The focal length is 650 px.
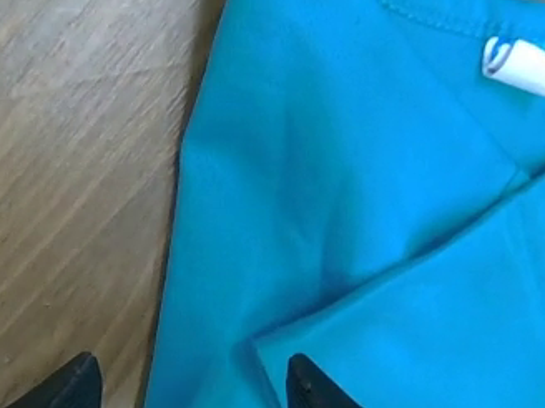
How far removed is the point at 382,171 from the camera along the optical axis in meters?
0.181

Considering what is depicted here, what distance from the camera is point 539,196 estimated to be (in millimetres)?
208

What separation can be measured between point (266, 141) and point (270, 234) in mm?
24

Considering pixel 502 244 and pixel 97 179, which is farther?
pixel 502 244

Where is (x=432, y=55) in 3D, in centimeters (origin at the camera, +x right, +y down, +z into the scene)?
(4.5, -4.2, 19.6)

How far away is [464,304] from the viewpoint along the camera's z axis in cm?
19.9

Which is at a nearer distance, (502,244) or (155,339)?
(155,339)

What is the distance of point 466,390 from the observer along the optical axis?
204mm

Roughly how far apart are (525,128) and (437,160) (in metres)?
0.039

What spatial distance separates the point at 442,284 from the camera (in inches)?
7.61

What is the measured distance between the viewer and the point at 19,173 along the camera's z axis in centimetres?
15.3

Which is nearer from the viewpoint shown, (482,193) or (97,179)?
(97,179)

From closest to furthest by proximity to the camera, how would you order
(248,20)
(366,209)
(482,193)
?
1. (248,20)
2. (366,209)
3. (482,193)

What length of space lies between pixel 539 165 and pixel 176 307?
125 mm

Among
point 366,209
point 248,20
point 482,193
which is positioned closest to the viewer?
point 248,20

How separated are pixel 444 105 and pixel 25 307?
12.6cm

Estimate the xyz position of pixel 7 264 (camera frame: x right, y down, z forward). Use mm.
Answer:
(-64, 15, 153)

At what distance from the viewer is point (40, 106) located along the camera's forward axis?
15.4 cm

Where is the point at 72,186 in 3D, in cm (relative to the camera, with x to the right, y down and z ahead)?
(-4.9, -0.4, 15.8)

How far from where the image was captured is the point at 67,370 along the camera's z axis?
12.5 centimetres

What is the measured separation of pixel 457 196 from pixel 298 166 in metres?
0.053

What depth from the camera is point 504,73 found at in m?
0.199

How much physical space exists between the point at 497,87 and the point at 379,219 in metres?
0.060
